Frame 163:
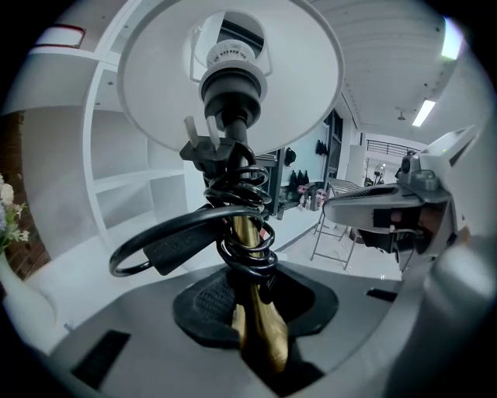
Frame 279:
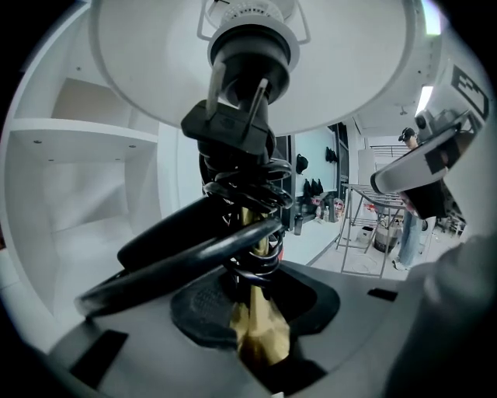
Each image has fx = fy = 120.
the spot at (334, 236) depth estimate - 1.52 m.
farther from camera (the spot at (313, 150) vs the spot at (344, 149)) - The spot at (344, 149).
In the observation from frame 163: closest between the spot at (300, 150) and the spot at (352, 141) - The spot at (300, 150).
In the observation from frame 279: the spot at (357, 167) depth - 2.32 m.
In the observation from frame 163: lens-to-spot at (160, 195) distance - 0.41 m.
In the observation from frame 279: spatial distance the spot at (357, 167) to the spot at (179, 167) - 3.64 m.
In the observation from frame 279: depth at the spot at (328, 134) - 1.83 m.
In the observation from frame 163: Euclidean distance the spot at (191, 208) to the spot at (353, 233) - 2.39 m.
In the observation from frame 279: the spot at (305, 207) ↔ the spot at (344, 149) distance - 2.00 m.
